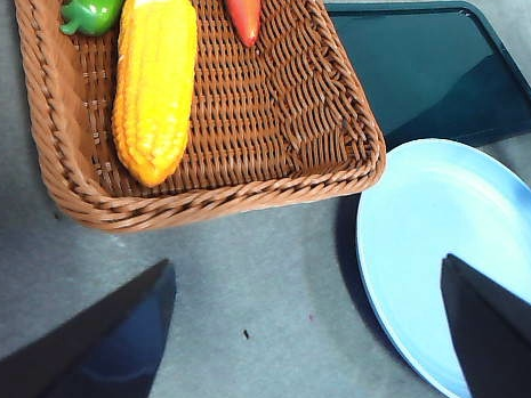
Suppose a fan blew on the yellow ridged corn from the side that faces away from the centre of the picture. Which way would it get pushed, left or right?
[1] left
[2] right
2
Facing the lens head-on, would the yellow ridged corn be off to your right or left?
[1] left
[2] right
2
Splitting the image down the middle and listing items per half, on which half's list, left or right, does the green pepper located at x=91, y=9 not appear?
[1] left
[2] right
2
